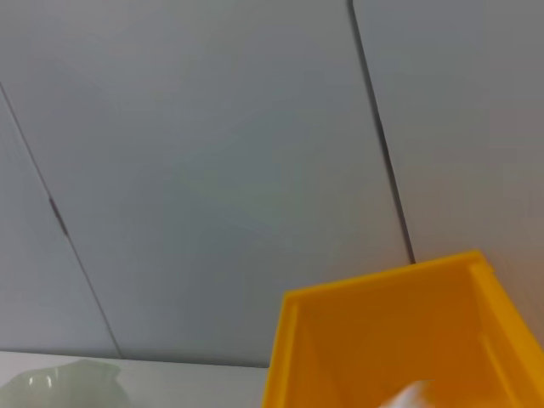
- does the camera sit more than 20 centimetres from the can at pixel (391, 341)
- yes
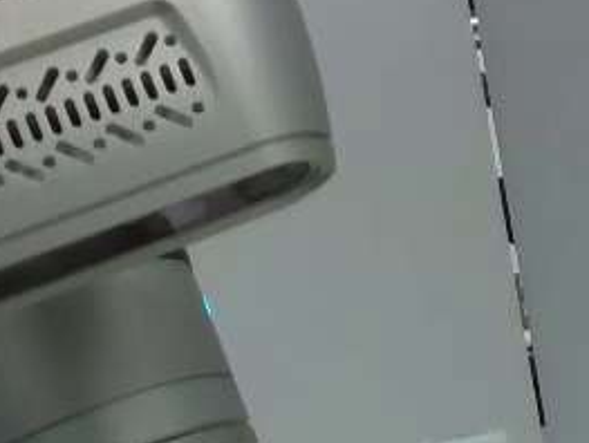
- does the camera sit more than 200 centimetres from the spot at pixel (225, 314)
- no
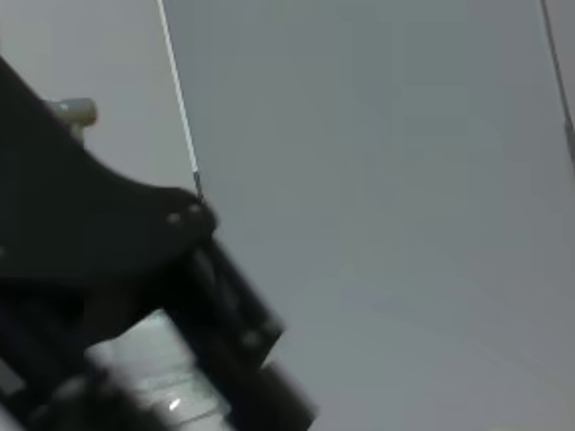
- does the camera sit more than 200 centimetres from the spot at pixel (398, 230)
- no
